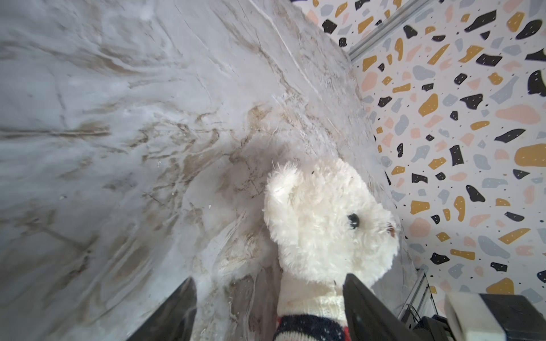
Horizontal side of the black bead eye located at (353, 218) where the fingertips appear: left
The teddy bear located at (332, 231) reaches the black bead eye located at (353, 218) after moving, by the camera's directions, 0.018 metres to the right, 0.009 metres up and 0.003 metres forward.
